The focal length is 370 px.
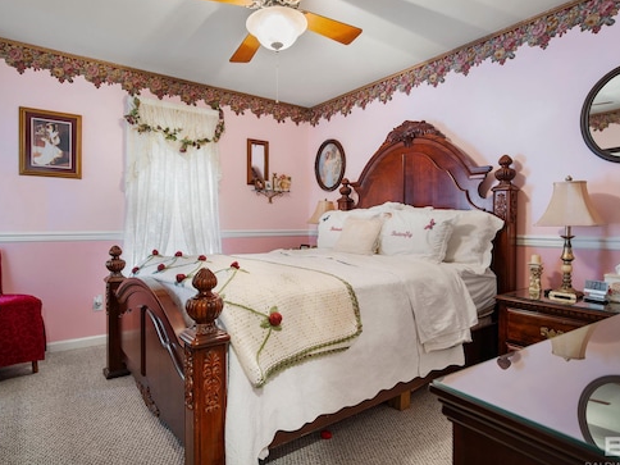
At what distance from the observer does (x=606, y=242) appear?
2538 mm

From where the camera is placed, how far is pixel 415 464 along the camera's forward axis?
1835 millimetres

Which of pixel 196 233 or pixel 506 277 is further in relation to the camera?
pixel 196 233

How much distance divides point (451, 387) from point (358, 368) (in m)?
1.25

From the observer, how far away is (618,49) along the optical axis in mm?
2444

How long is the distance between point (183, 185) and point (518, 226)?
3.05 meters

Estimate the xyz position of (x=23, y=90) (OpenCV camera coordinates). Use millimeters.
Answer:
(-2459, -1219, 2919)

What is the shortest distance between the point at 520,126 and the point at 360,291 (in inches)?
78.0

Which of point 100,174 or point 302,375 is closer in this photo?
point 302,375

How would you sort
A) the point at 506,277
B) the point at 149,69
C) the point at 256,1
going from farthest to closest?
the point at 149,69
the point at 506,277
the point at 256,1

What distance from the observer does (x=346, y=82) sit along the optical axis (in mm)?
3946

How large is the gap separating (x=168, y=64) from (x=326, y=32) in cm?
181

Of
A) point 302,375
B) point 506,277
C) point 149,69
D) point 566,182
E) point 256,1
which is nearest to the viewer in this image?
point 302,375

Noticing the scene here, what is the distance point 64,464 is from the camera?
5.57ft

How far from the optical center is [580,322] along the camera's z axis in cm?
224

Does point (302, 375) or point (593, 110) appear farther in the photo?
point (593, 110)

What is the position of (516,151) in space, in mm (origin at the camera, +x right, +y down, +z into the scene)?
(1568, -622, 2936)

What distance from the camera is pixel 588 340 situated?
0.98 metres

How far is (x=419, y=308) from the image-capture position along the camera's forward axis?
2.17 metres

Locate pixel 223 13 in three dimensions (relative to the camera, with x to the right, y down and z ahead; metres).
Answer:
(-0.62, -1.56, 2.52)

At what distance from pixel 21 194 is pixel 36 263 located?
24.0 inches

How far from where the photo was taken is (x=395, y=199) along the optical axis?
12.0ft

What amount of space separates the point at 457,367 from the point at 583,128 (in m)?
1.78
